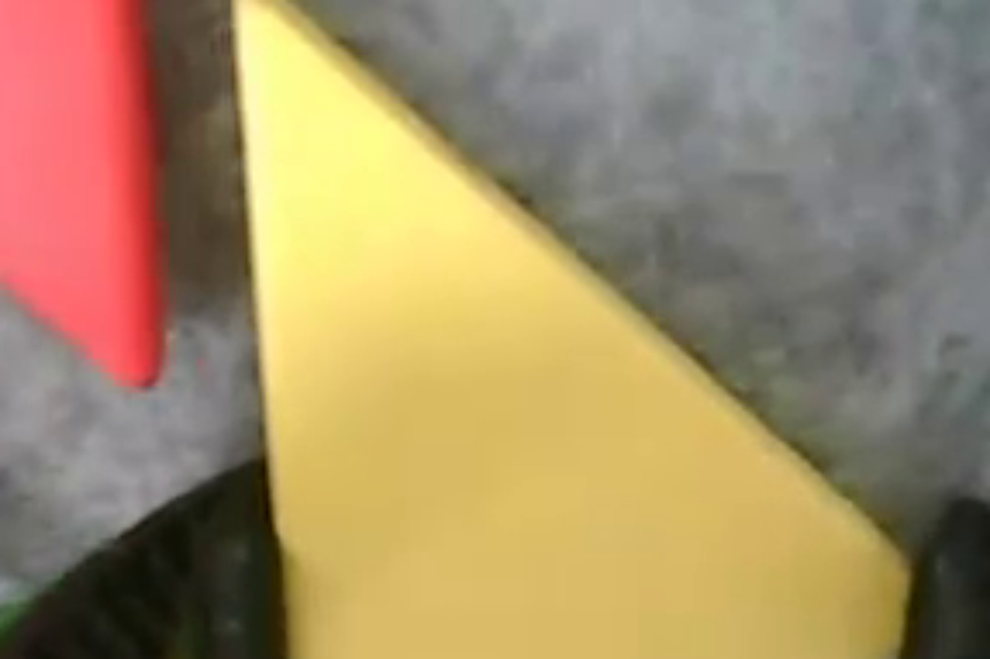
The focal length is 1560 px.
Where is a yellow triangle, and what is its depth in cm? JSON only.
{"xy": [577, 602], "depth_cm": 11.5}
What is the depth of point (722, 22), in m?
0.103
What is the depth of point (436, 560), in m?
0.113
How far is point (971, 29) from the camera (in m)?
0.104
